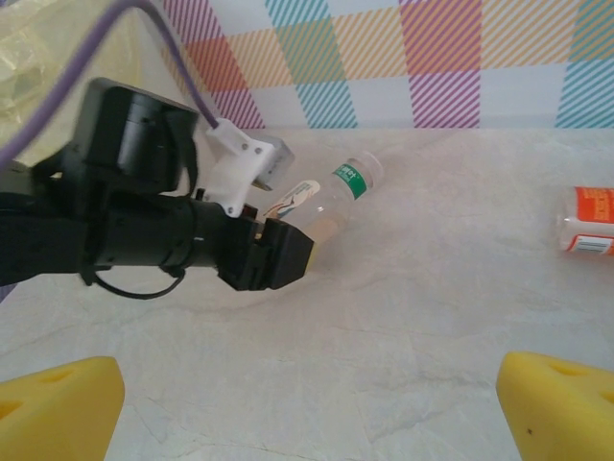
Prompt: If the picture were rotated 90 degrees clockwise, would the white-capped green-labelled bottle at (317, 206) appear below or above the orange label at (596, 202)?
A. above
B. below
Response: A.

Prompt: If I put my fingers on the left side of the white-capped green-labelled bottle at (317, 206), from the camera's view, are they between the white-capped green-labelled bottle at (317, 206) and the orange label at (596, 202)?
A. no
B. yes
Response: A.

